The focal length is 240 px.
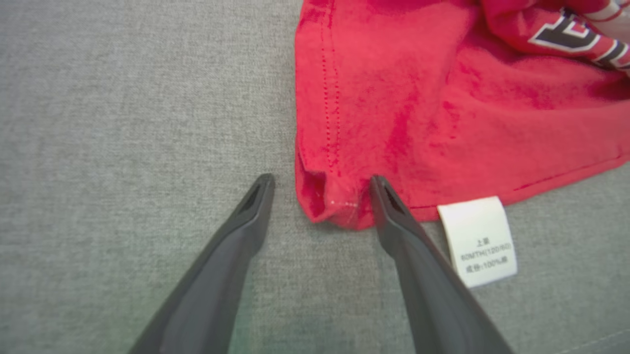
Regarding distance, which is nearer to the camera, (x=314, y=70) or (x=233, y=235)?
(x=233, y=235)

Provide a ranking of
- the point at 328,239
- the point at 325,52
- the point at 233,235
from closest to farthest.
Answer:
the point at 233,235 < the point at 328,239 < the point at 325,52

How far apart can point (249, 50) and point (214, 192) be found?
75 mm

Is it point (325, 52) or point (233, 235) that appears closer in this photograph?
point (233, 235)

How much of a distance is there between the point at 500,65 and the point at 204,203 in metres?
0.17

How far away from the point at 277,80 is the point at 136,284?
0.331ft

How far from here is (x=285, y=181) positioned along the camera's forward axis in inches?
3.94

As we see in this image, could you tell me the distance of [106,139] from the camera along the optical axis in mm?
92

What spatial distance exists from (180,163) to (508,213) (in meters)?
0.15

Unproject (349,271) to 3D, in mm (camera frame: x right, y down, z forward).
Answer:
(13, 40, 94)

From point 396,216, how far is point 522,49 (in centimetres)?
14.3

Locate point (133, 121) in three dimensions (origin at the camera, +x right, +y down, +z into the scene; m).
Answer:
(-0.075, -0.020, 0.097)

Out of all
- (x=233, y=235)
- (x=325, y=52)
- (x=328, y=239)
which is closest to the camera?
(x=233, y=235)

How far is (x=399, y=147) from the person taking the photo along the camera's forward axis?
10.8 cm

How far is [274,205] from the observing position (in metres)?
0.10

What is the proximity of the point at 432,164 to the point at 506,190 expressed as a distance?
1.60 inches

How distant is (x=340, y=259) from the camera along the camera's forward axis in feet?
0.31

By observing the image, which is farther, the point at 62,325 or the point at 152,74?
the point at 152,74

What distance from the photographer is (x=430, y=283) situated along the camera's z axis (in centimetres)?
6.2

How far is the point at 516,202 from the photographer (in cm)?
11.6

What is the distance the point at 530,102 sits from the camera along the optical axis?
130 millimetres

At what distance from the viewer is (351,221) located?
9.5 cm

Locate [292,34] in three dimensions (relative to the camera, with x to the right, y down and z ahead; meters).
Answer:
(-0.013, -0.073, 0.130)
